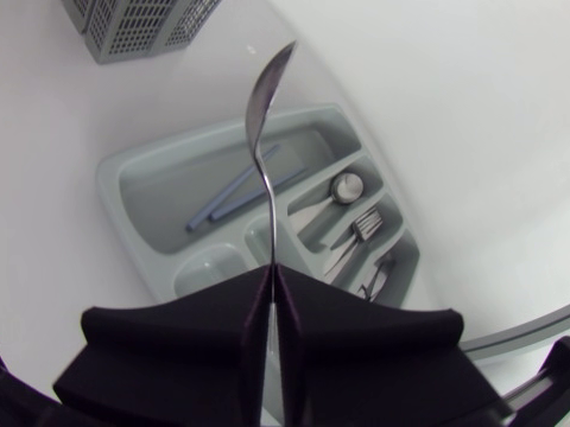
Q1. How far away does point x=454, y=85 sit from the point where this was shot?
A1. Approximately 0.473 m.

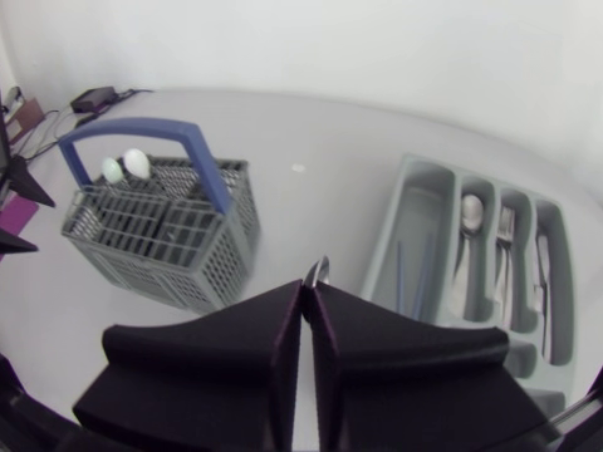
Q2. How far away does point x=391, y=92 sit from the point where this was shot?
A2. Approximately 0.576 m.

